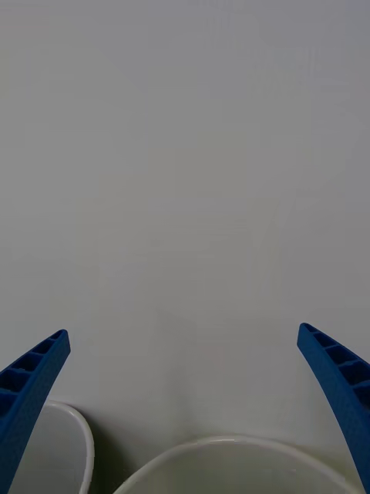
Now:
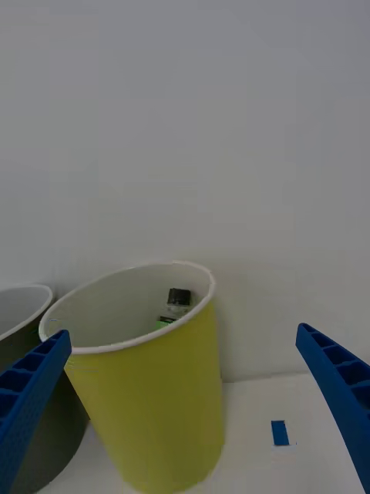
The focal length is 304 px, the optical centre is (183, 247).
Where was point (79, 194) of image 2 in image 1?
[146, 309]
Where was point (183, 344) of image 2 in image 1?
out of view
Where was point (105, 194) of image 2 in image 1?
[195, 320]
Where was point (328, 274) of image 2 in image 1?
out of view
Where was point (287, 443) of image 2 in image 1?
out of view
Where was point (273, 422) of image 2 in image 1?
out of view
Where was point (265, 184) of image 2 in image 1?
out of view
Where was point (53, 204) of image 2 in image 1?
[104, 313]
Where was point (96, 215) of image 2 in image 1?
[175, 348]
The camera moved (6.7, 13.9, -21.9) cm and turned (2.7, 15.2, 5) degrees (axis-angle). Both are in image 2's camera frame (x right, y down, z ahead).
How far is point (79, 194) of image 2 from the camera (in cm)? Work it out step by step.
Same point in image 1: (146, 309)
Lens distortion: small
Corrected for the turn = (146, 309) rotated by (-2.7, -15.2, -5) degrees = (65, 336)
Shift in y = 336 − 194 = 142 px
Pixels from centre = 336 − 247 = 89 px
Depth = (focal length × move down − pixels from centre × move ahead) / shift = (304 × 13.9 − 89 × (-21.9)) / 142 = (4225.6 − (-1949.1)) / 142 = 6174.7 / 142 = 43.5 cm
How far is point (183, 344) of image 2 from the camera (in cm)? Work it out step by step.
Same point in image 1: out of view, so can't triangulate
Estimated depth ≈ 28.8 cm
